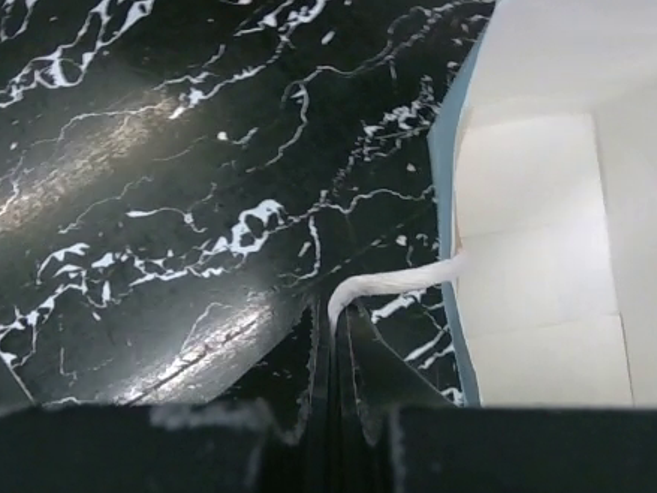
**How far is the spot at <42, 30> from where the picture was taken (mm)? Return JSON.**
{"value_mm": 374}

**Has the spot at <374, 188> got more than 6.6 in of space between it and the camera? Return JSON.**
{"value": true}

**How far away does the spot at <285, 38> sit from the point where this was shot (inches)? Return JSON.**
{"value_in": 15.1}

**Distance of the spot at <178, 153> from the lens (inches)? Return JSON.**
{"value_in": 15.1}

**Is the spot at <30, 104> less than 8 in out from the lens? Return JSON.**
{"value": false}

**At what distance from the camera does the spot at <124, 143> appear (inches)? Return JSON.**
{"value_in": 15.0}

